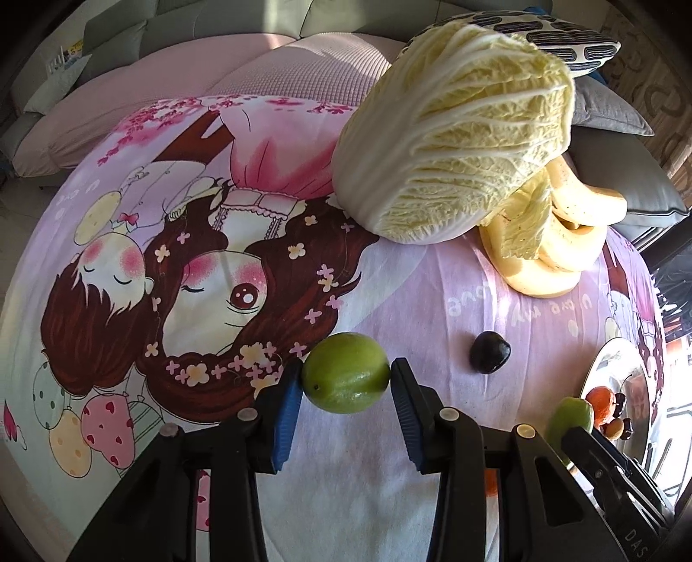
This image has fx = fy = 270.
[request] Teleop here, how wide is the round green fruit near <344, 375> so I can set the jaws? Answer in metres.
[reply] Approx. 0.038 metres
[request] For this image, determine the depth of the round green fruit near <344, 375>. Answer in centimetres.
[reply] Approx. 10.5 centimetres
